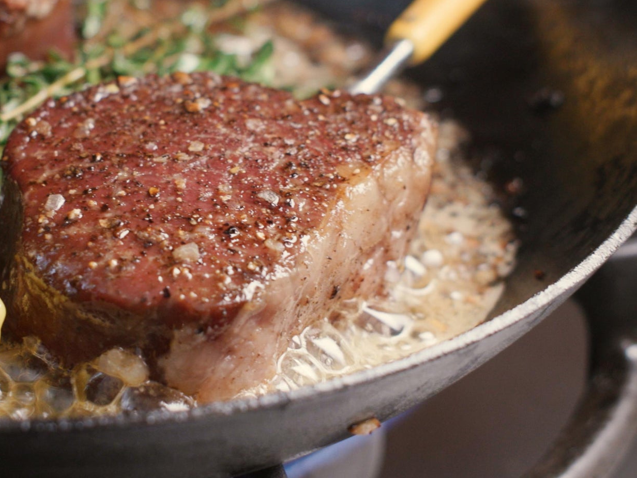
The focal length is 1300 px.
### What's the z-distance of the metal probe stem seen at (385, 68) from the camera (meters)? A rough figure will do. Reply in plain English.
In camera coordinates, the metal probe stem seen at (385, 68) has a depth of 0.31 meters.

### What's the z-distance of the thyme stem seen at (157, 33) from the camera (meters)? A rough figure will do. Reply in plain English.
In camera coordinates, the thyme stem seen at (157, 33) has a depth of 0.33 meters.

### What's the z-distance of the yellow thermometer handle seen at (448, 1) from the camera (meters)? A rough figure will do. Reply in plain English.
In camera coordinates, the yellow thermometer handle seen at (448, 1) has a depth of 0.31 meters.

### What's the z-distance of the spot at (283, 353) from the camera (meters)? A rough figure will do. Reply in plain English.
In camera coordinates, the spot at (283, 353) has a depth of 0.25 meters.

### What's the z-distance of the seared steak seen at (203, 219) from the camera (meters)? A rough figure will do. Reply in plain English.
In camera coordinates, the seared steak seen at (203, 219) has a depth of 0.24 meters.

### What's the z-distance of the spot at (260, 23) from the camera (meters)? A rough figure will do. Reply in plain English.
In camera coordinates, the spot at (260, 23) has a depth of 0.36 meters.

